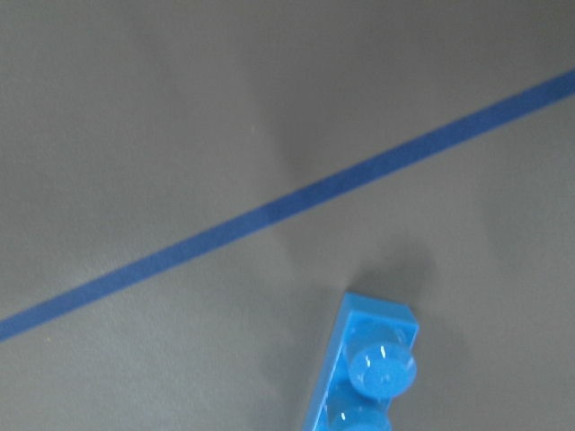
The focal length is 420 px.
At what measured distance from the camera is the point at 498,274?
19.5cm

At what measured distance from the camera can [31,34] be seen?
16.7cm

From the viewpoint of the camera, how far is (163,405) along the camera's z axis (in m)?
0.22

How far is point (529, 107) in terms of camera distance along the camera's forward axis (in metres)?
0.17

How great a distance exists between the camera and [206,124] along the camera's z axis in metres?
0.18

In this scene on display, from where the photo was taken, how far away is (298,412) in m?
0.22

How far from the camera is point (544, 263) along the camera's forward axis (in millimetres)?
194

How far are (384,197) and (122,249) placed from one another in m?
0.12

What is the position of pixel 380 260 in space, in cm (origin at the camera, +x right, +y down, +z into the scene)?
(4.3, 2.0, 19.4)

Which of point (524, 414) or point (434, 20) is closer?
point (434, 20)

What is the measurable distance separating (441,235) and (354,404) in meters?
0.08

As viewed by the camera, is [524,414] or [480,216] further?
[524,414]

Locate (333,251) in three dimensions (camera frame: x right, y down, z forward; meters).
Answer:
(0.021, 0.016, 0.193)

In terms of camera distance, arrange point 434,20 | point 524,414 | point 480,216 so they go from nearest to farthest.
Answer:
point 434,20
point 480,216
point 524,414

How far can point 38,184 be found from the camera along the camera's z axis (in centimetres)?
18.5

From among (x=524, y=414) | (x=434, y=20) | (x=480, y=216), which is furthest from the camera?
(x=524, y=414)

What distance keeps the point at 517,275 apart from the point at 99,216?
19.5 centimetres

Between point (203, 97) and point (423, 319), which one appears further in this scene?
point (423, 319)

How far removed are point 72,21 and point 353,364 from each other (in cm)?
17.8

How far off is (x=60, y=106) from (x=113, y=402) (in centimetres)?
15.1

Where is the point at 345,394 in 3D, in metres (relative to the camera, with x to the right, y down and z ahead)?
(0.026, 0.079, 0.186)

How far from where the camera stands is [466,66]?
16.9cm

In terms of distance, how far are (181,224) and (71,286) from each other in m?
0.06
